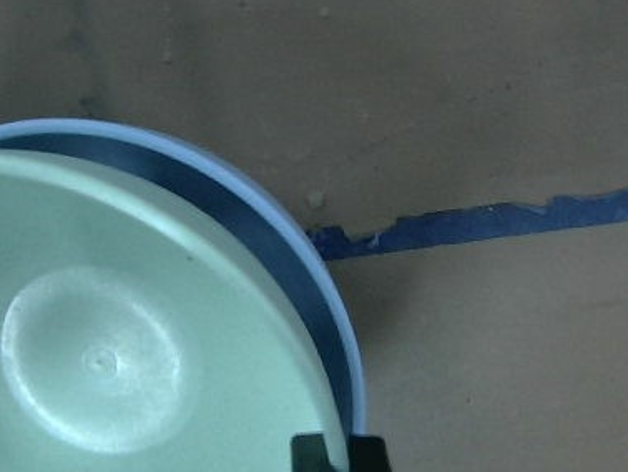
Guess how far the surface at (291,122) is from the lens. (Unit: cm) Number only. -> 21.5
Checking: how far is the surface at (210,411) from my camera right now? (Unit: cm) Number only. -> 19.8
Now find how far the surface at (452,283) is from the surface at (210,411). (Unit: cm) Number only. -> 7.9
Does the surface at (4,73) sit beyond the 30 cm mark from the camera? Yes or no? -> No.
